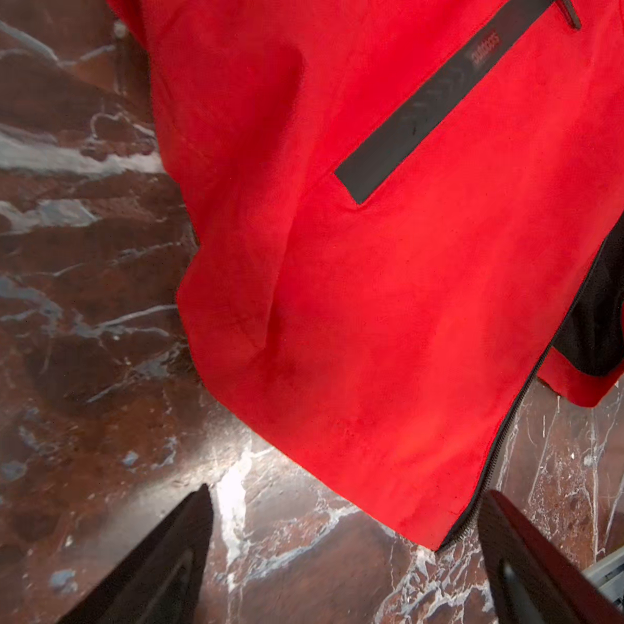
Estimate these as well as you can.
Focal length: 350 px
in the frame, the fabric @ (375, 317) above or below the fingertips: Above.
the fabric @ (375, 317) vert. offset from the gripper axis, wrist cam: Up 1.8 cm.
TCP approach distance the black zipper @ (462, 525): 6.5 cm.
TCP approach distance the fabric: 7.2 cm.
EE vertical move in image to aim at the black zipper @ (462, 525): Down.
